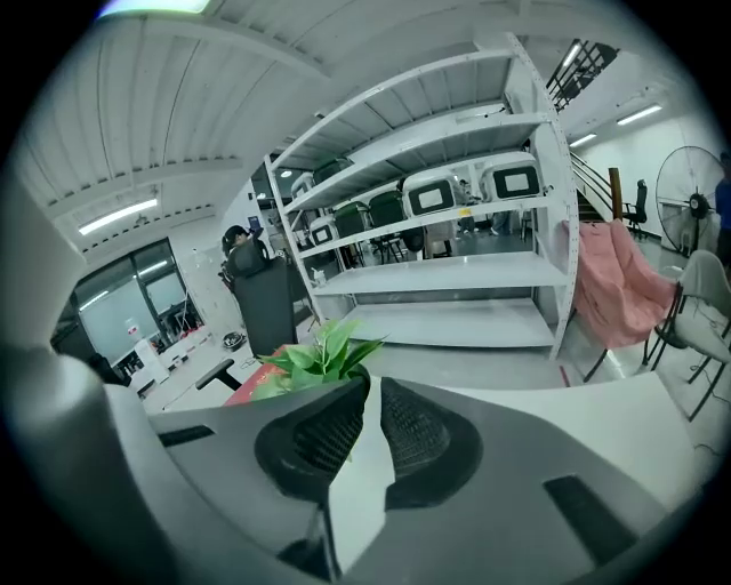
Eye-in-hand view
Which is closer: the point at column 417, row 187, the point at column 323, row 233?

the point at column 417, row 187

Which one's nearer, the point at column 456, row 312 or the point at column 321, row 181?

the point at column 321, row 181

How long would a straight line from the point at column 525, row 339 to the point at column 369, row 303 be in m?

approximately 1.67 meters

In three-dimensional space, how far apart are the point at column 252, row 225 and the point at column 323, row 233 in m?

approximately 3.76 meters

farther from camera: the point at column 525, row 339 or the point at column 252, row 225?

the point at column 252, row 225

